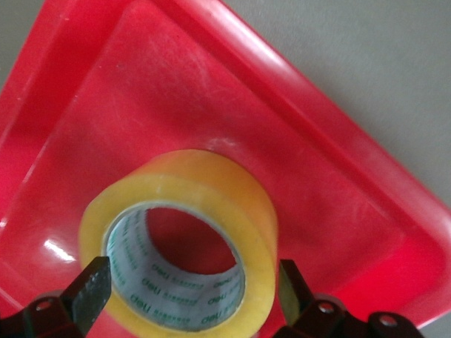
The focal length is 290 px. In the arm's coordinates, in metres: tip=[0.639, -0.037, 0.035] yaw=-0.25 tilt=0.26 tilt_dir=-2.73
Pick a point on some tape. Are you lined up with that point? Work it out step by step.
Tape: at (158, 300)
Spot straight below the gripper: (210, 234)
Error right in the image ≈ -0.026 m
Error up in the image ≈ -0.030 m
Image right, in the arm's axes = (cos(yaw), sin(yaw)) = (cos(-0.25), sin(-0.25)) = (0.969, -0.247)
Image up, in the arm's axes = (-sin(yaw), cos(yaw)) = (0.247, 0.969)
Move = error right * image right + error up * image up = -0.026 * (0.969, -0.247) + (-0.030) * (0.247, 0.969) = (-0.033, -0.023) m
Goal = tip + move = (0.639, -0.037) + (-0.033, -0.023) = (0.606, -0.060) m
Distance to move = sqrt((-0.033)^2 + (-0.023)^2) = 0.040 m
Lined up (within 0.02 m)? 0.040 >= 0.02, so no
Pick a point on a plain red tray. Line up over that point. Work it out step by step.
Plain red tray: at (130, 73)
Spot straight below the gripper: (210, 234)
Error right in the image ≈ -0.049 m
Error up in the image ≈ 0.107 m
Image right, in the arm's axes = (cos(yaw), sin(yaw)) = (cos(-0.25), sin(-0.25)) = (0.969, -0.247)
Image up, in the arm's axes = (-sin(yaw), cos(yaw)) = (0.247, 0.969)
Move = error right * image right + error up * image up = -0.049 * (0.969, -0.247) + 0.107 * (0.247, 0.969) = (-0.021, 0.116) m
Goal = tip + move = (0.639, -0.037) + (-0.021, 0.116) = (0.618, 0.079) m
Distance to move = sqrt((-0.021)^2 + 0.116^2) = 0.118 m
Lined up before the move (within 0.02 m)? 0.118 >= 0.02, so no
